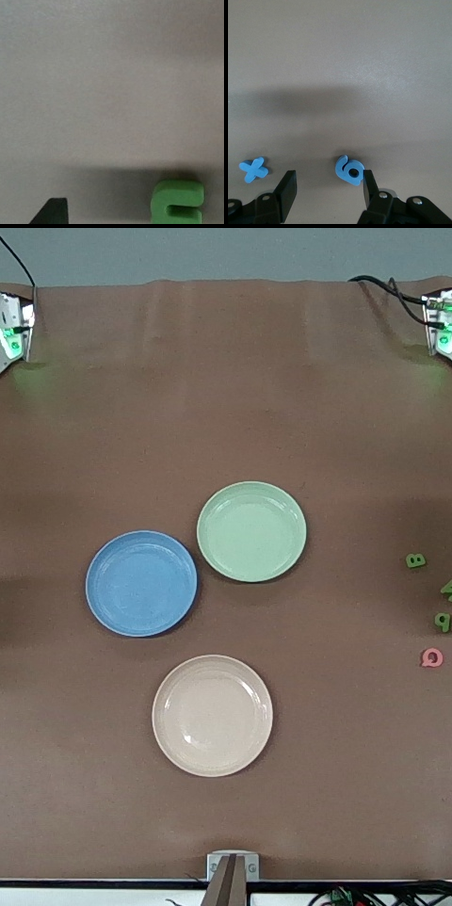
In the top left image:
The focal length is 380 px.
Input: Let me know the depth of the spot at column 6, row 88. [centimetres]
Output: 18.2 cm
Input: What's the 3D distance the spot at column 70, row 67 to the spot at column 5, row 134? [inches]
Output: 1.9 in
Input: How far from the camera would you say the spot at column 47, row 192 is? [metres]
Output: 0.195 m
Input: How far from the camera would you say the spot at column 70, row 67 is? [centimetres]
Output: 17.1 cm
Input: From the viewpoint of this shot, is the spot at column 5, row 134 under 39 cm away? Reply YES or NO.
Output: YES
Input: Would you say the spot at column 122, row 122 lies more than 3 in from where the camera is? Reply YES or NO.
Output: YES
